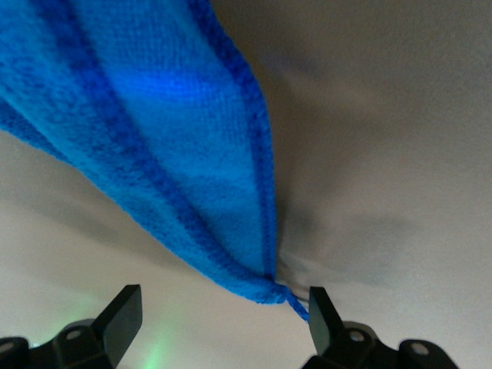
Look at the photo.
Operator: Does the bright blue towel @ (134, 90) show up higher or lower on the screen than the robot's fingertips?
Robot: higher
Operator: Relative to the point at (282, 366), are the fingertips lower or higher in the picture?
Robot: higher
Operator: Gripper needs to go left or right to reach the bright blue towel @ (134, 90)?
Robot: left
